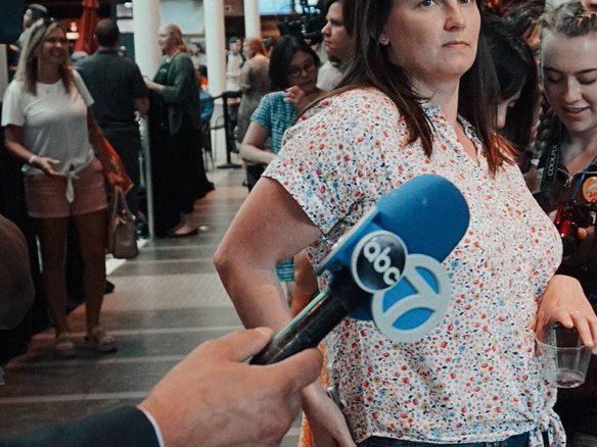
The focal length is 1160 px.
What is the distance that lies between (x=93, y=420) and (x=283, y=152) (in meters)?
1.27

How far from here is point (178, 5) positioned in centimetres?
2784

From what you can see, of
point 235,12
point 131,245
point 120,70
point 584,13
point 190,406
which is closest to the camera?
point 190,406

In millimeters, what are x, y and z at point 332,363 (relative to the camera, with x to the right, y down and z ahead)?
(66, 270, 2252)

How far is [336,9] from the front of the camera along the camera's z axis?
19.2 ft

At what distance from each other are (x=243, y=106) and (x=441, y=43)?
23.4 ft

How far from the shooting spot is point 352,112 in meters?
2.21

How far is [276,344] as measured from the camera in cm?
107

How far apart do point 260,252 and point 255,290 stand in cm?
7

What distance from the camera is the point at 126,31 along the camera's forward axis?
87.7 feet

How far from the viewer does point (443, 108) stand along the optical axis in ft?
7.74

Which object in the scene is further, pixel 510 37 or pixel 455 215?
pixel 510 37

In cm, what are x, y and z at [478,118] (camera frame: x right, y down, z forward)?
(39, -22, 247)

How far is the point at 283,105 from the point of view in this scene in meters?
6.59

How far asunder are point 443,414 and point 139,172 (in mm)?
8554

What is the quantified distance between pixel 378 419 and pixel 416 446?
8cm

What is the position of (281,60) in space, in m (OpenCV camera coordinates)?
(-0.10, -0.94, 6.69)

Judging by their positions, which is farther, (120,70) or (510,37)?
(120,70)

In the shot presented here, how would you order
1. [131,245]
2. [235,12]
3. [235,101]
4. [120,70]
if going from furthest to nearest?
[235,12], [235,101], [120,70], [131,245]

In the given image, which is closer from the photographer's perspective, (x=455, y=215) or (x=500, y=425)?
(x=455, y=215)

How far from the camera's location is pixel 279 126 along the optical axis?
6.52 metres

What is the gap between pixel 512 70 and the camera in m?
3.08

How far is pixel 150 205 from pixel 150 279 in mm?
2070
